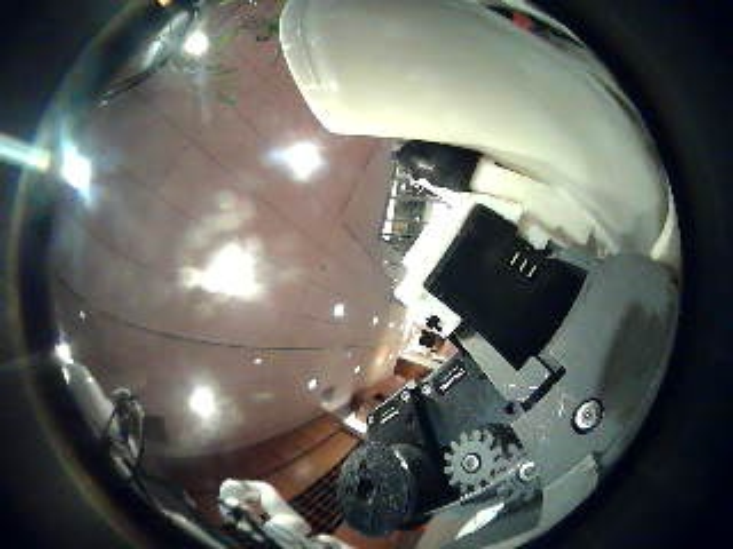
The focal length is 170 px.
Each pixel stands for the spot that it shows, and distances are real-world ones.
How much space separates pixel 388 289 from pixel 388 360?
9.813ft

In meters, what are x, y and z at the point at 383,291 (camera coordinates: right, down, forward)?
(0.605, 0.676, 5.315)

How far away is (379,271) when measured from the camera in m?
4.843

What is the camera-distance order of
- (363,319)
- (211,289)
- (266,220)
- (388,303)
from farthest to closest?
1. (388,303)
2. (363,319)
3. (266,220)
4. (211,289)

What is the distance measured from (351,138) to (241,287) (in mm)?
3203

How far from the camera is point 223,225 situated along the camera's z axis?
152.1cm

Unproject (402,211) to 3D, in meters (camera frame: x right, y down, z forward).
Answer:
(1.202, -1.845, 5.297)

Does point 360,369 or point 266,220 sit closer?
point 266,220

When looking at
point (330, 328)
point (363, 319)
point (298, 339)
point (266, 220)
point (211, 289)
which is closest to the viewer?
point (211, 289)

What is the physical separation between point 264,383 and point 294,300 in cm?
148.6

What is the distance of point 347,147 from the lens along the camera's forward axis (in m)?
2.835

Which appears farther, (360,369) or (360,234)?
(360,369)

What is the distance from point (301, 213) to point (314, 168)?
764 mm

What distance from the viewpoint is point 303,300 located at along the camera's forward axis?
9.163ft

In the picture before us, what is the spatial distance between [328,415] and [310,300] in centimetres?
361.6

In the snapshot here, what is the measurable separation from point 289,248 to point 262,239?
455mm

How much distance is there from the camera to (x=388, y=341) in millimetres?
6190

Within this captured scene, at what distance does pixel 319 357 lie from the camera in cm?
337.2

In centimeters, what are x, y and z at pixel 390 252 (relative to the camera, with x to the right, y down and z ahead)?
(81.1, -52.0, 528.0)

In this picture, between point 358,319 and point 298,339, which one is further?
point 358,319

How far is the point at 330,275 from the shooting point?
10.741 feet

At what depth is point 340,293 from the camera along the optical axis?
11.832 ft

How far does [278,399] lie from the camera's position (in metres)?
2.513
